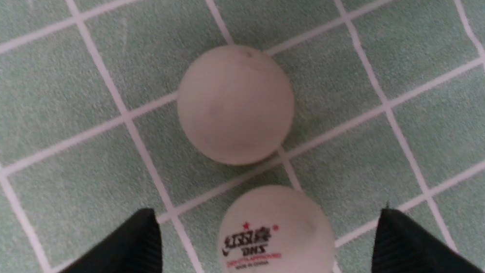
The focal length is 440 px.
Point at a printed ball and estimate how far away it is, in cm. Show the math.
Pixel: (276, 243)
Edge pixels: (217, 242), (334, 242)
Apparent size = 334 − 217 = 117 px
Actual size ≈ 3.8 cm
Depth = focal length × actual size ÷ apparent size = 440 × 3.8 ÷ 117 = 14.3 cm
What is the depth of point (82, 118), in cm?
16.6
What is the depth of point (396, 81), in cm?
18.6
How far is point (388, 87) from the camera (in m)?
0.18
